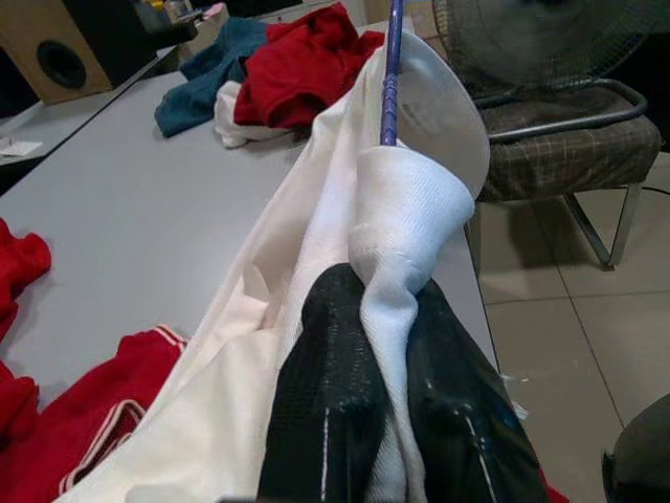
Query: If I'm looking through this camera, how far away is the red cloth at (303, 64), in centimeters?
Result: 57.2 centimeters
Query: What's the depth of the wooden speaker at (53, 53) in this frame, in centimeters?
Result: 102.8 centimeters
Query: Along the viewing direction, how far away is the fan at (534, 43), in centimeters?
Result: 94.7 centimeters
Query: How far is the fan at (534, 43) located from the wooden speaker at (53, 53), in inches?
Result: 44.9 inches
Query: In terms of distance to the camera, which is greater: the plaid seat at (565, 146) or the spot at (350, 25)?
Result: The plaid seat at (565, 146)
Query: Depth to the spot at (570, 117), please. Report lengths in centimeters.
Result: 97.2 centimeters
